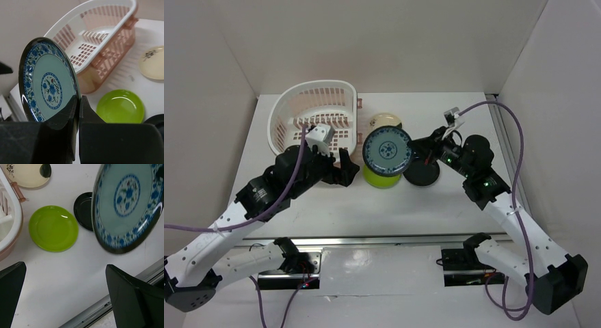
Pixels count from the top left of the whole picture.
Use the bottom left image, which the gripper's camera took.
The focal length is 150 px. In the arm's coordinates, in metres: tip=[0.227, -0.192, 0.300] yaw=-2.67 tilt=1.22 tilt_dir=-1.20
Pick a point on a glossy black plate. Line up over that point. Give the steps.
Glossy black plate: pixel (82, 211)
Where the gripper would land: (40, 287)
Offset right in the picture: about 0.119 m
Offset up in the picture: about 0.250 m
Picture right, in the arm's axes = (cos(yaw), sin(yaw)) = (cos(-2.67), sin(-2.67)) = (-0.891, -0.454)
Picture up, in the arm's axes = (-sin(yaw), cos(yaw)) = (0.454, -0.891)
Move = offset right * picture right + offset up * picture up = 0.119 * (-0.891, -0.454) + 0.250 * (0.454, -0.891) = (0.007, -0.277) m
Target = tip + move = (0.227, -0.192) + (0.007, -0.277) = (0.234, -0.469) m
Distance to move = sqrt(0.007^2 + (-0.277)^2) = 0.277 m
Lined up before the move (within 0.02 m)? 0.277 >= 0.02, so no
